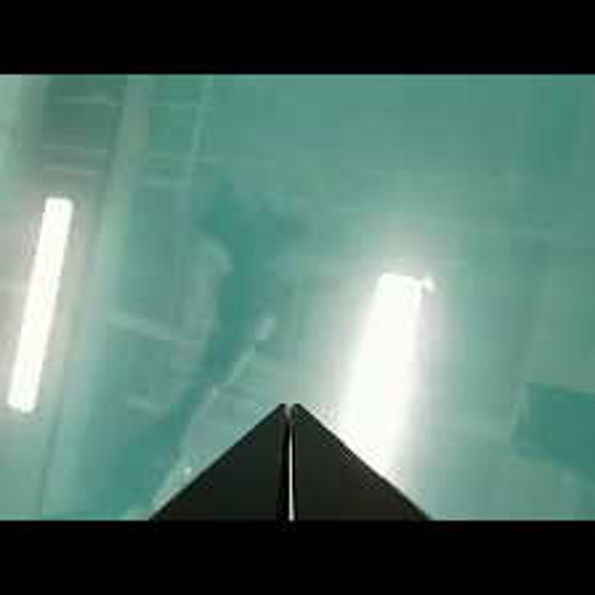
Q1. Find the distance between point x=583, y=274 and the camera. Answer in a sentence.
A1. In camera coordinates, point x=583, y=274 has a depth of 0.308 meters.

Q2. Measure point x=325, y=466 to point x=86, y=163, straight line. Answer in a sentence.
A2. Measured in 3D, the distance from point x=325, y=466 to point x=86, y=163 is 0.414 meters.

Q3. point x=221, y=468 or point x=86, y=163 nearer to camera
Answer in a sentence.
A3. When point x=221, y=468 and point x=86, y=163 are compared by distance to the camera, the closer is point x=221, y=468.

